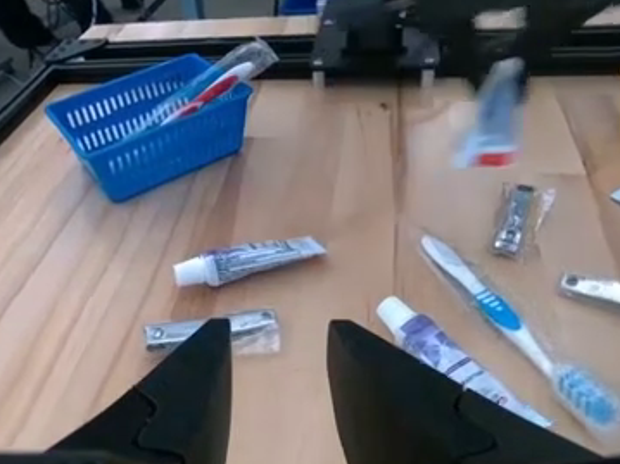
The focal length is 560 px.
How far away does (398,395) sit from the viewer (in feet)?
0.242

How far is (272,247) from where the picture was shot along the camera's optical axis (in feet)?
1.243

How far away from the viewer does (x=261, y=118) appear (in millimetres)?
541

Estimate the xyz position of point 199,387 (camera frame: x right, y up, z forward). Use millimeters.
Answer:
(-15, -21, 74)

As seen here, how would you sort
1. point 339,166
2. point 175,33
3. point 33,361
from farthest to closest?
1. point 175,33
2. point 339,166
3. point 33,361

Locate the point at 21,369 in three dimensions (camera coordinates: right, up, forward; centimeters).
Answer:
(-17.6, -8.4, 31.8)

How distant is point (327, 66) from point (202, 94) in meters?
0.162

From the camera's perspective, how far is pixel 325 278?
37.4 cm

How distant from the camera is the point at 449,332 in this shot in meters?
0.338

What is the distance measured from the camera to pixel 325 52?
590mm

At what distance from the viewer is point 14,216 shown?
43.8 centimetres

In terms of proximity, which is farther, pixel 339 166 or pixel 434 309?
pixel 339 166

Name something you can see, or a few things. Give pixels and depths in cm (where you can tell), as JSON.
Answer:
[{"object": "toothbrush", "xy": [517, 325], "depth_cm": 33.6}, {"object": "blue tray", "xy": [149, 118]}]

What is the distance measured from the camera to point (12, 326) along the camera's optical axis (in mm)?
345

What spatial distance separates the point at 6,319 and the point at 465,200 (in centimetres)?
33.7

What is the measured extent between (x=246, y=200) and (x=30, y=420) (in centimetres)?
22.6

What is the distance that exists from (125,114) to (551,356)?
39.8 cm

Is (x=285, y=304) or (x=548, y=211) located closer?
(x=285, y=304)
